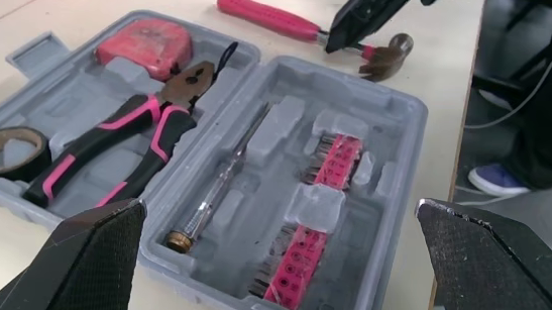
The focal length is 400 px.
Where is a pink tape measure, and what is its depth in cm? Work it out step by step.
Position in the image: (145, 44)
Opposite edges: (111, 35), (191, 58)
Size in pixels = √((191 - 111)² + (58 - 35)²) = 83 px
Physical size ≈ 6.3 cm
Depth = focal length · physical size / size in pixels = 400 · 6.3 / 83 = 30.4 cm
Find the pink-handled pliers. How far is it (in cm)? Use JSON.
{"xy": [106, 135], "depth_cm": 24.4}
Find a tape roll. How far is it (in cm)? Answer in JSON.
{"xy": [9, 149], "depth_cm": 23.6}
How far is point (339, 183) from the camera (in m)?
0.23
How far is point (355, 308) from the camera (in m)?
0.19
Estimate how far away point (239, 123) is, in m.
0.26
